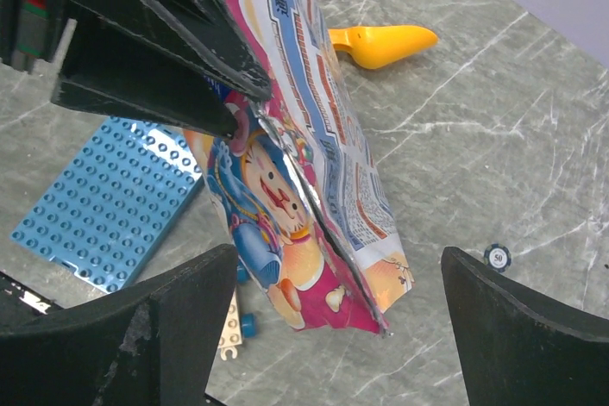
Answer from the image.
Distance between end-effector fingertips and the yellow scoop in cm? 40.0 cm
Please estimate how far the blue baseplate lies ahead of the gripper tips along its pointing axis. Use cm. 16.3 cm
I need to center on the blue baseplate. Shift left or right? Left
